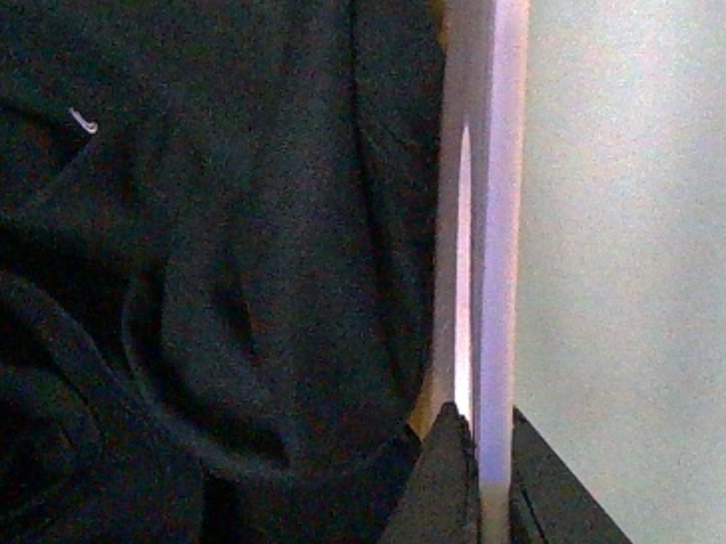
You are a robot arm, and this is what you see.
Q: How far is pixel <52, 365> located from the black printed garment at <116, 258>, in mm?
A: 42 millimetres
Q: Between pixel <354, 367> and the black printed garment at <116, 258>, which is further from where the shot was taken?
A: The black printed garment at <116, 258>
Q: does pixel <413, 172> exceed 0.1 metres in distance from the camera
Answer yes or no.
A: Yes
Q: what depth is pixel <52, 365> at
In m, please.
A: 0.275 metres
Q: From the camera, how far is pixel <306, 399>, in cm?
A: 20.4 centimetres
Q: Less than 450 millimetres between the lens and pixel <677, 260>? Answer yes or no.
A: Yes
